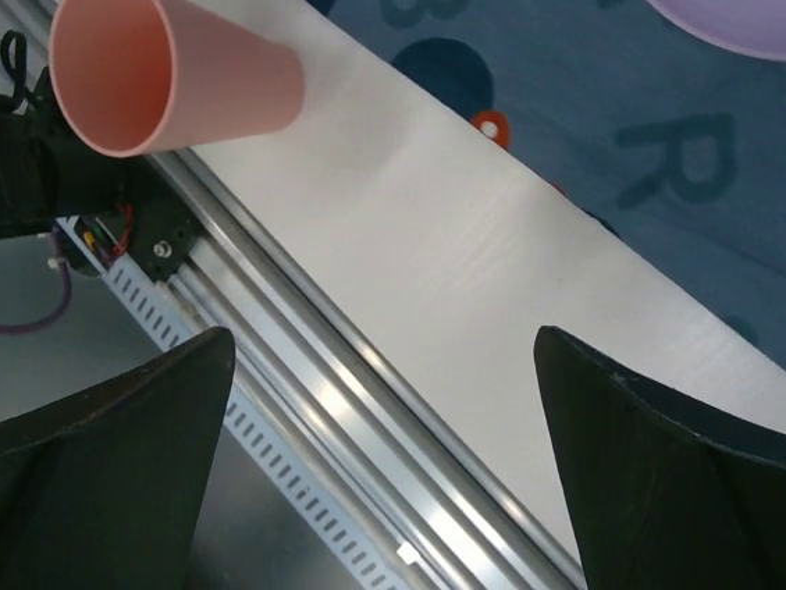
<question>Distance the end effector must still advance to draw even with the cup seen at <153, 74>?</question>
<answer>20.9 cm</answer>
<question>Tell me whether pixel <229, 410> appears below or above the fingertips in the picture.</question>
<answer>below</answer>
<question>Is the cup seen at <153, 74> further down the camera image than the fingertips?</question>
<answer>no</answer>
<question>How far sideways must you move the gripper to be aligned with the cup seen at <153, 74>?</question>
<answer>left 13.9 cm</answer>
